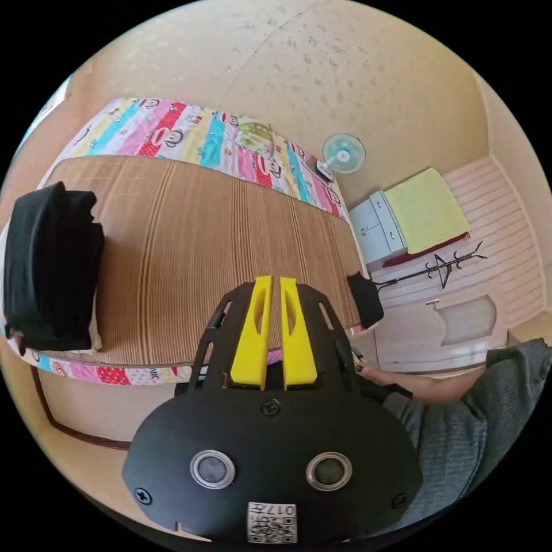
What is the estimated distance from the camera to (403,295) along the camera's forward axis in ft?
6.610

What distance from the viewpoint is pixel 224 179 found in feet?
2.217

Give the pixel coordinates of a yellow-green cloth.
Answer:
[425, 210]

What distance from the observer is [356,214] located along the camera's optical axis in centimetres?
219.0

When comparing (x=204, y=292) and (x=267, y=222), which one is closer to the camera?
(x=204, y=292)

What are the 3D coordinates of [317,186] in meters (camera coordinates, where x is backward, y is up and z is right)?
(-1.187, 0.785, 0.322)

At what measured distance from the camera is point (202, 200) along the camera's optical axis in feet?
1.899

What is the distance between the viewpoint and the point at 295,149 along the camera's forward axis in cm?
121.0

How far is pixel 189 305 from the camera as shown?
0.469m

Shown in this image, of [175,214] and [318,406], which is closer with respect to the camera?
[318,406]

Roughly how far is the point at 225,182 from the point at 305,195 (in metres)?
0.588

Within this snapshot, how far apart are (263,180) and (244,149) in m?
0.290

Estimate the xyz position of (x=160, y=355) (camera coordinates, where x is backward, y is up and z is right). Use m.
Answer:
(-0.372, -0.220, -0.350)

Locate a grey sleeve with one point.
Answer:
[471,402]

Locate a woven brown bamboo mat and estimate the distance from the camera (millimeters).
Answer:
(219, 246), 583 millimeters

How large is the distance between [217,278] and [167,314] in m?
0.213

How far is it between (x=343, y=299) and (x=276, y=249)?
519mm

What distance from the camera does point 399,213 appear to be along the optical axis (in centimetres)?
178.0

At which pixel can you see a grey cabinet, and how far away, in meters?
(376, 227), 1.951 meters

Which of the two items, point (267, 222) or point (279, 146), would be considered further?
point (279, 146)

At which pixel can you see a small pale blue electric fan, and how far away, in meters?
(344,153), 1.057 meters

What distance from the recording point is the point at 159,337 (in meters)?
0.387
